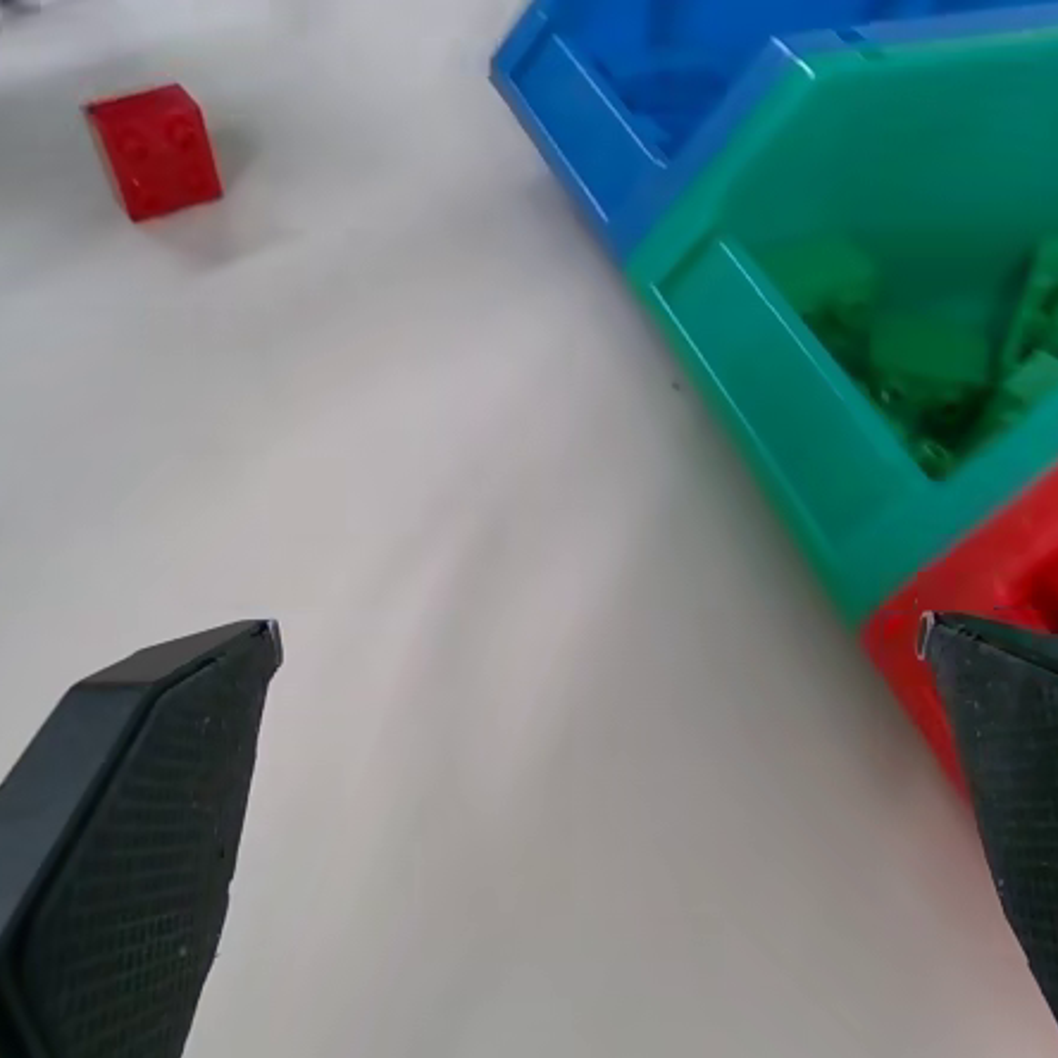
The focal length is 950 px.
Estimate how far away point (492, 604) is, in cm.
21.7
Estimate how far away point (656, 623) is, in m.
0.213
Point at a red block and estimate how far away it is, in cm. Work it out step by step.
Position in the image: (153, 137)
Endpoints: (109, 164), (209, 134)
Size in the image = √((209 − 109)² + (164 − 134)²) = 104 px
True size ≈ 3.2 cm
Distance from the camera = focal length × true size ÷ size in the image = 950 × 3.2 ÷ 104 = 29.2 cm
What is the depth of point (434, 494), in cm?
23.8
